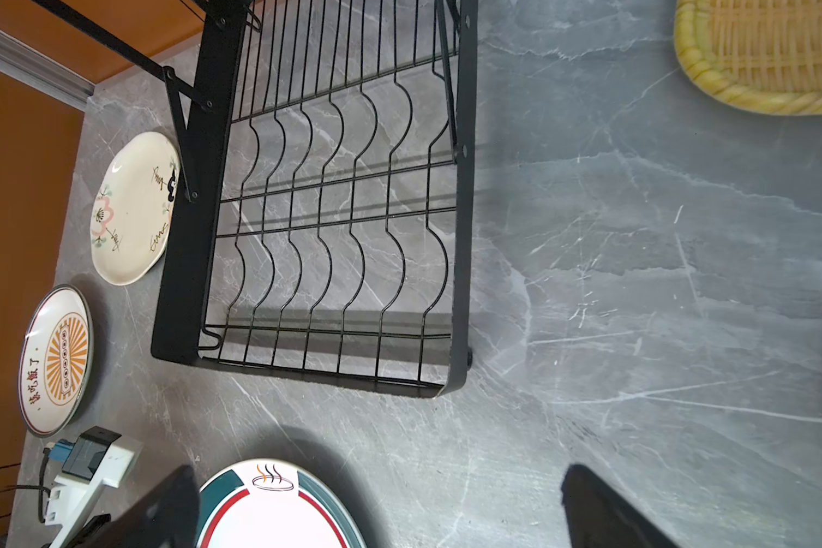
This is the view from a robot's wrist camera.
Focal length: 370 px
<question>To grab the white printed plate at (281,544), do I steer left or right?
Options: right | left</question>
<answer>left</answer>
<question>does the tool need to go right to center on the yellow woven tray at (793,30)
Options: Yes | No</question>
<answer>Yes</answer>
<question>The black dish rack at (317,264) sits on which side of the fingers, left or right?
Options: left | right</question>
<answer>left</answer>
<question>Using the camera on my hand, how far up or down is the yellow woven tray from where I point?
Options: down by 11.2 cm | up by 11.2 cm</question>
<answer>up by 11.2 cm</answer>
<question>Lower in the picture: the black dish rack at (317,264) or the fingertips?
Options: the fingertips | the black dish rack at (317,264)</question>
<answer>the fingertips</answer>
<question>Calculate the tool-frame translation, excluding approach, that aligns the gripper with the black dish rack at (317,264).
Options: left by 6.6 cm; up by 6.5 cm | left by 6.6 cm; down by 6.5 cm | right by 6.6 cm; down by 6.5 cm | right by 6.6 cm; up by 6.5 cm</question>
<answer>left by 6.6 cm; down by 6.5 cm</answer>
